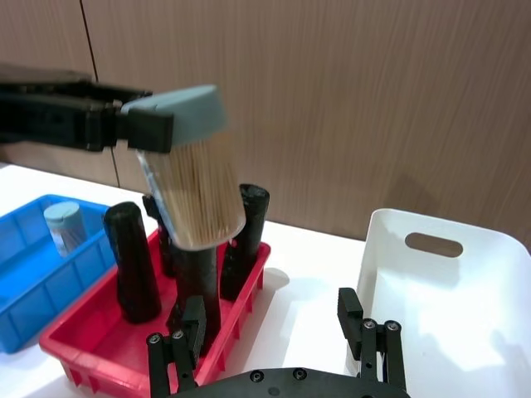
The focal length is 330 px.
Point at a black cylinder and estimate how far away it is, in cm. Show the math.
Position in the image: (138, 298)
Edge pixels: (117, 265), (150, 258)
Apparent size = sqrt((150 - 117)**2 + (265 - 258)**2) = 34 px
True size ~ 3.8 cm
Distance = focal length * true size / apparent size = 330 * 3.8 / 34 = 36.9 cm
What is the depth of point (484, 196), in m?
0.51
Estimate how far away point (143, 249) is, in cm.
38.5
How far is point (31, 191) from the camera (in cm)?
72.7
